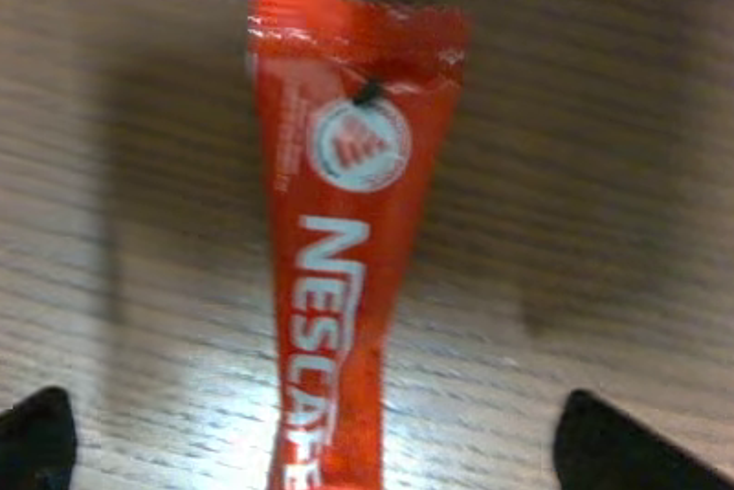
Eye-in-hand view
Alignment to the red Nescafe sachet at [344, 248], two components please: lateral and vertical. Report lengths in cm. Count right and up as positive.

(+0.6, +2.5)

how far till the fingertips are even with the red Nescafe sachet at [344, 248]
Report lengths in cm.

1.3

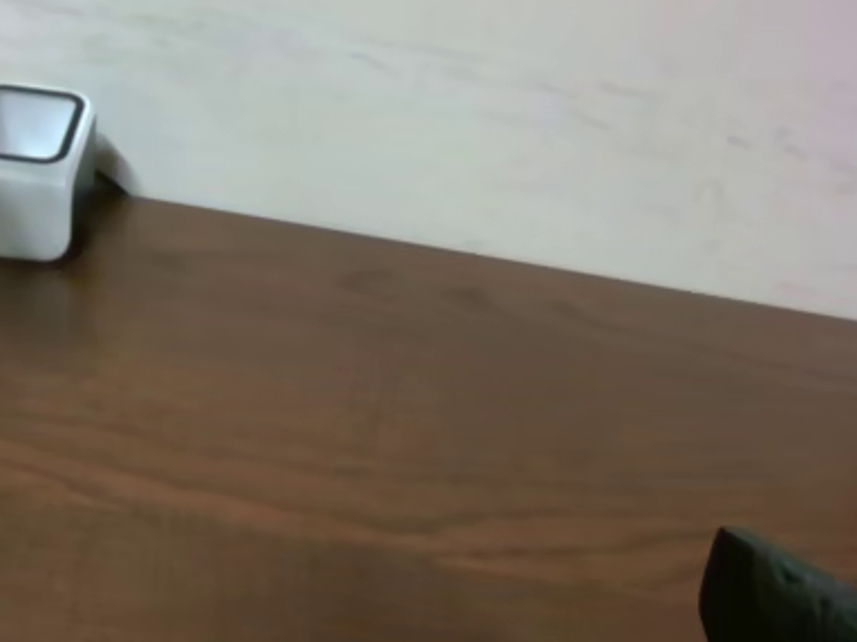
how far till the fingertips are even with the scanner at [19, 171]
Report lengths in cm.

39.0

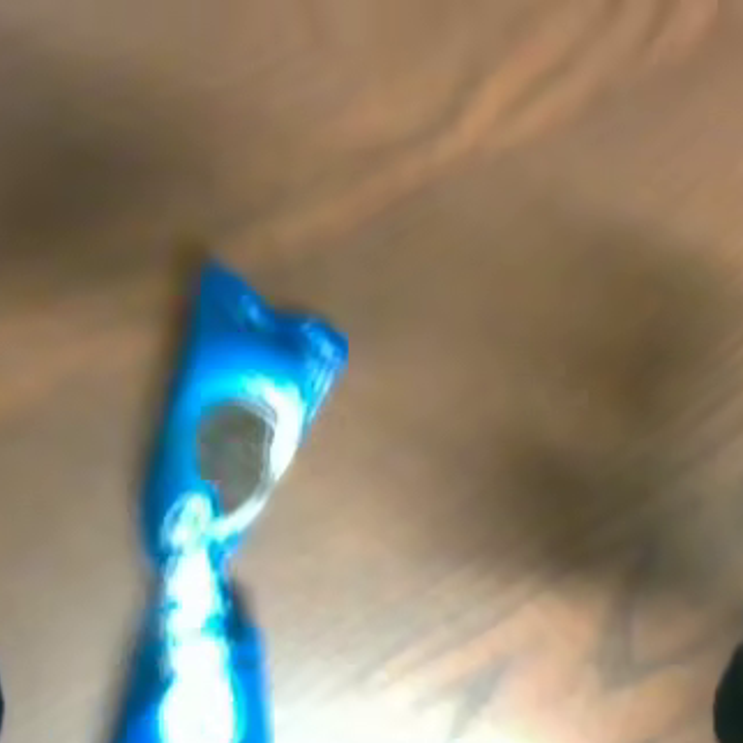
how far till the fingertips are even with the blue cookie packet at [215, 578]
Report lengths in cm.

12.8

